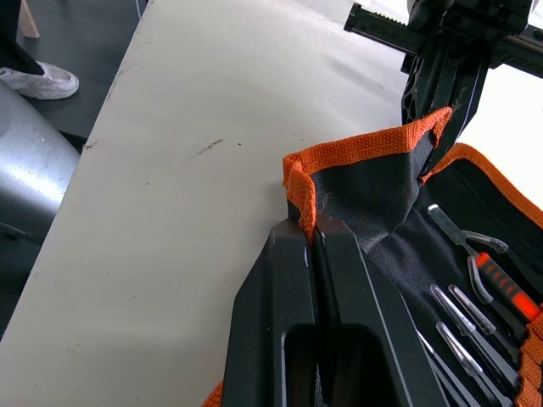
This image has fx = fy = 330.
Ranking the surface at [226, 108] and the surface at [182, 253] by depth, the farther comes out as the surface at [226, 108].
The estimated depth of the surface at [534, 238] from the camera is 6.1 in.
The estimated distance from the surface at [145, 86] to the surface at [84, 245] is 3.1 in.
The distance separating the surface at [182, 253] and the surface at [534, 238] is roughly 6.3 in.
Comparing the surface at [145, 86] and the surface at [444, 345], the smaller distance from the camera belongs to the surface at [444, 345].
